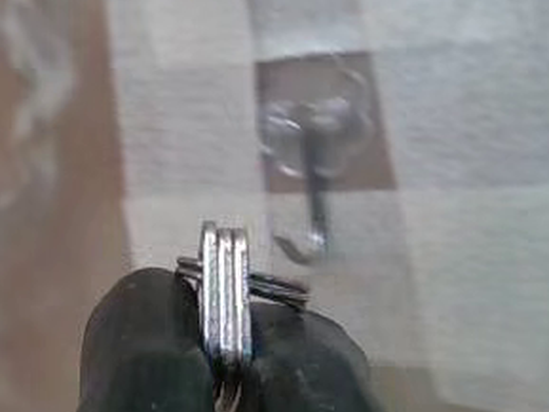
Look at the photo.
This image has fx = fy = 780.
What's the distance from my viewpoint to point (130, 69)?
about 16.3 cm
What's the distance from my viewpoint to point (323, 325)?
about 9.6 cm
What's the distance from my viewpoint to point (25, 52)?
about 17.4 cm
